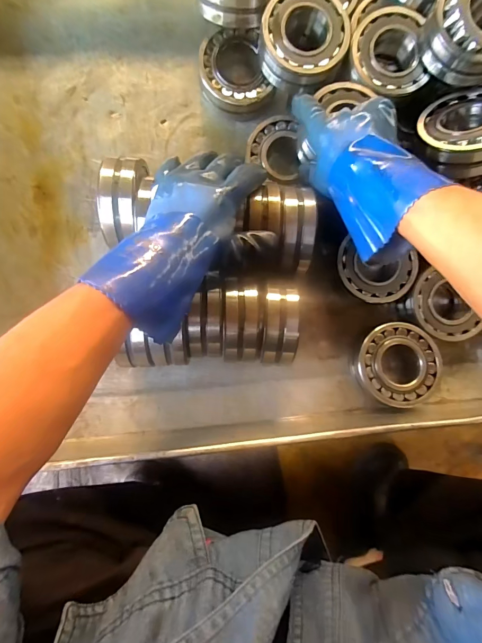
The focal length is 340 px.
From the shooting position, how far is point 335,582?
26.3 cm

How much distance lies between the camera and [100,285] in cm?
28.0

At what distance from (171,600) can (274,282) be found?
1.067 ft

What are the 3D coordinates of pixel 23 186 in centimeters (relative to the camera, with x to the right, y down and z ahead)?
(-31.8, -19.7, 49.3)

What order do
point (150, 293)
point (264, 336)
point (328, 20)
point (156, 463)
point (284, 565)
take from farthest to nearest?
point (156, 463) > point (328, 20) > point (264, 336) > point (150, 293) > point (284, 565)

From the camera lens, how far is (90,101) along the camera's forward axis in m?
0.502

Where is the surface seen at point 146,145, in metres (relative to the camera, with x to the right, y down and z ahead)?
(-0.140, -0.262, 0.501)

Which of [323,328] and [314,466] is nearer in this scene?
[323,328]

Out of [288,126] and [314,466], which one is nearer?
[288,126]

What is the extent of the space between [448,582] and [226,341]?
0.274m

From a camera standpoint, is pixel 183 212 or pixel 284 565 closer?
pixel 284 565

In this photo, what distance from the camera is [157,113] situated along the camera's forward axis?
0.507 meters

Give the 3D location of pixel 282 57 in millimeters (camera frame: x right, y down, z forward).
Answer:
(54, -346, 441)

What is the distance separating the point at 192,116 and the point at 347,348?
42.6 cm

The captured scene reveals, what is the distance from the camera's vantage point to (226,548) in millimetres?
242

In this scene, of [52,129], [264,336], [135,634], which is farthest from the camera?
[52,129]

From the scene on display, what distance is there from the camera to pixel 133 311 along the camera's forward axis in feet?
0.944

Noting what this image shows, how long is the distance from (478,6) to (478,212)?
0.337 metres

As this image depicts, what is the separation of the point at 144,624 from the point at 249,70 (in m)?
0.639

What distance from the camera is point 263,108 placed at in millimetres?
518

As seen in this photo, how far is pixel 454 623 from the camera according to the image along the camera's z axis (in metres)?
0.184

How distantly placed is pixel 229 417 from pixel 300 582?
240 mm

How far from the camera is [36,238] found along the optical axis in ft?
1.610
